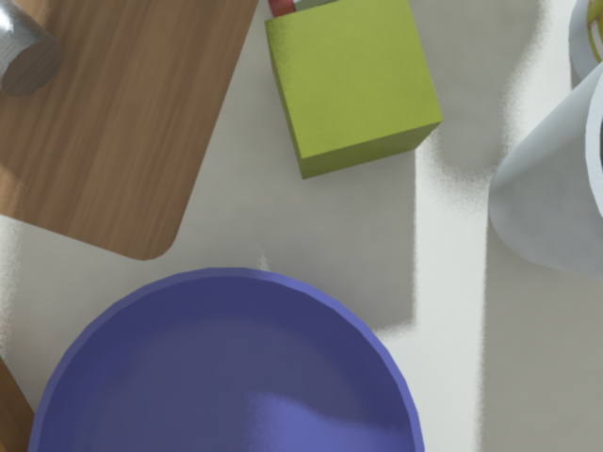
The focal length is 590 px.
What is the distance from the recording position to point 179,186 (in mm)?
226

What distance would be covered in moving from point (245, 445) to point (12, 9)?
17.7 cm

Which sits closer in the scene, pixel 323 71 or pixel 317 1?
pixel 323 71

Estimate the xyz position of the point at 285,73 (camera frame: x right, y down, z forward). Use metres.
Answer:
(-0.005, -0.047, 0.183)

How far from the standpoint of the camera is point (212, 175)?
0.23m

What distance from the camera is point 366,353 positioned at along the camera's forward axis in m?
0.20

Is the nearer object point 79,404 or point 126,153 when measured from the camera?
point 79,404

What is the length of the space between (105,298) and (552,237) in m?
0.16

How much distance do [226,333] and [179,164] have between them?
0.07m

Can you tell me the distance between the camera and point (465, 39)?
9.05 inches

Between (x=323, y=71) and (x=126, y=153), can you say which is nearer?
(x=323, y=71)

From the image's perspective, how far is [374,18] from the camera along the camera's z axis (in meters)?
0.18

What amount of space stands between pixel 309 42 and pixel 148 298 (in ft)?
0.32

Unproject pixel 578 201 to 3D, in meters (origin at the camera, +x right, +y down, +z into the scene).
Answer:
(0.063, -0.006, 0.134)

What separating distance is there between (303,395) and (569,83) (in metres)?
0.16

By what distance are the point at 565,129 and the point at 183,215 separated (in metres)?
0.14

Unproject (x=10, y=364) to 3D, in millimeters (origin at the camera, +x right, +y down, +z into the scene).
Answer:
(-109, 52, 222)

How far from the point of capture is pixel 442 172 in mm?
226

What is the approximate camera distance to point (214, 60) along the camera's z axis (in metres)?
0.23

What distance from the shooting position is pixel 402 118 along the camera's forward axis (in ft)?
0.60

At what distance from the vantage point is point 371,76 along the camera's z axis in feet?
0.60
